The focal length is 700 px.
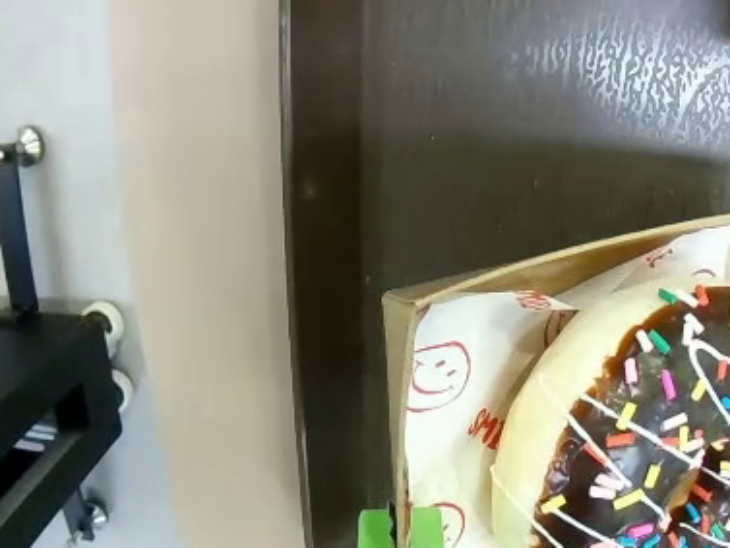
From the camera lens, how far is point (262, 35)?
215mm

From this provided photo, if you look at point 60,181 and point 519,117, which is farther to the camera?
point 60,181

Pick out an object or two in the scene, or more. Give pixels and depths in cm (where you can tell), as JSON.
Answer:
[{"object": "paper-lined cardboard box", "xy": [448, 365]}, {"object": "dark purple sprinkled donut", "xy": [670, 452], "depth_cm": 15.0}]

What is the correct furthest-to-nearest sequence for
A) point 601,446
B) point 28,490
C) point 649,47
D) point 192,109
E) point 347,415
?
point 28,490 → point 347,415 → point 192,109 → point 649,47 → point 601,446

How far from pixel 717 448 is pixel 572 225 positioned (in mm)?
88

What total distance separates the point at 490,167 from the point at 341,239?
0.052 meters

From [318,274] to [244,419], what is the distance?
0.079 meters

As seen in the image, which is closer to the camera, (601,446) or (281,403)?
(601,446)

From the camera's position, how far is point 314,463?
0.240 m

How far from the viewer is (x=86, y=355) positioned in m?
1.164

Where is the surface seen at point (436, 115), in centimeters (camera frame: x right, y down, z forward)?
(2.2, -4.9, 21.3)

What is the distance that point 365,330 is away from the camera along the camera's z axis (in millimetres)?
241

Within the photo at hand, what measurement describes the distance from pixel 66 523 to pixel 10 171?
0.783 metres

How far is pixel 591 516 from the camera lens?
0.150 meters

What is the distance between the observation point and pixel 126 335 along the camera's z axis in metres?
1.240

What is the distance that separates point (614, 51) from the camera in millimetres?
196

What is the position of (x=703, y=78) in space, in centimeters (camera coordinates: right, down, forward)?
(10.3, -6.2, 19.3)

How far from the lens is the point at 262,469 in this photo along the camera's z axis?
27.3 cm
